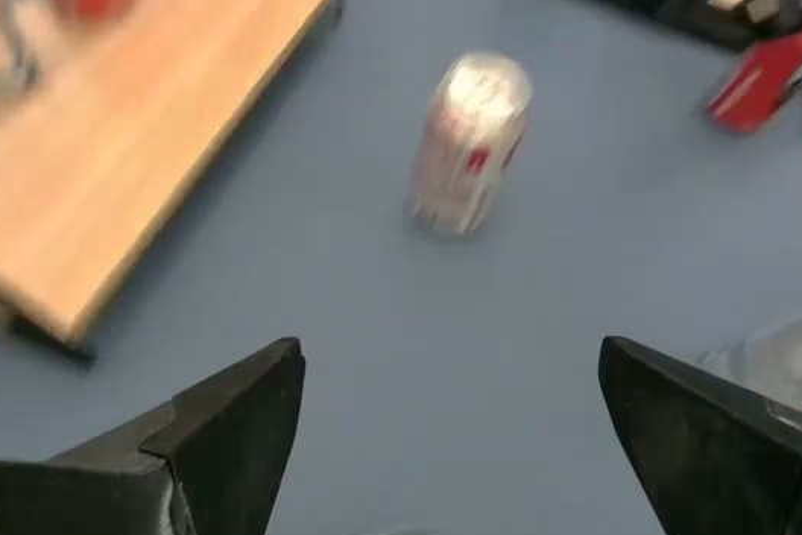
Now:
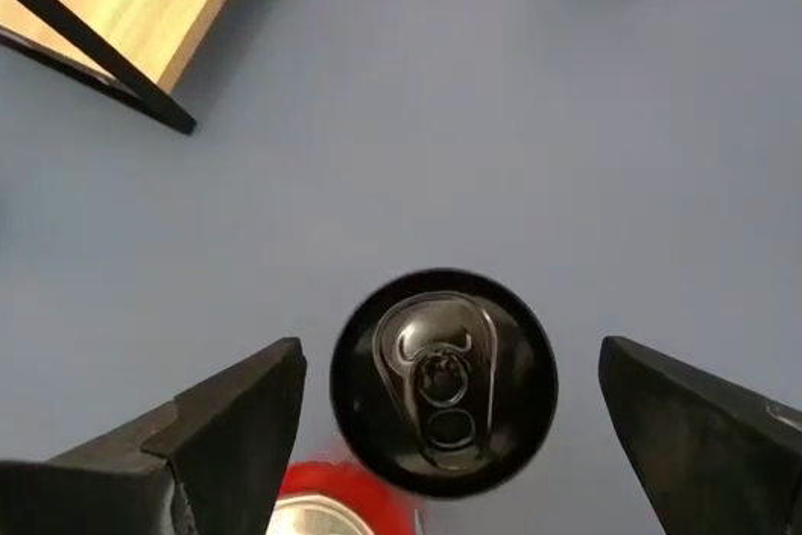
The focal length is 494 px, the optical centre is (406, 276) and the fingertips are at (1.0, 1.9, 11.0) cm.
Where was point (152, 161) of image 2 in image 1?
[47, 400]
